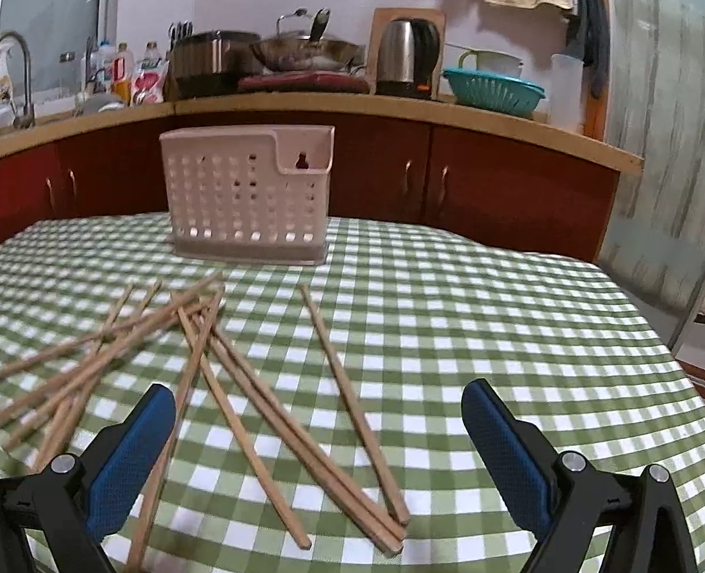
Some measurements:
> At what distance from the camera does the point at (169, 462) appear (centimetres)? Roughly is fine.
16 centimetres
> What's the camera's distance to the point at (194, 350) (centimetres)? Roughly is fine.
23 centimetres
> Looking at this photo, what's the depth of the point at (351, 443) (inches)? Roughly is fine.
8 inches
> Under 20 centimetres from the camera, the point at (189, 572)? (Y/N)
Y
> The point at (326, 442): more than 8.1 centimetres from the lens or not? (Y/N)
Y
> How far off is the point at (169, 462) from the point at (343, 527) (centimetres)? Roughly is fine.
10 centimetres
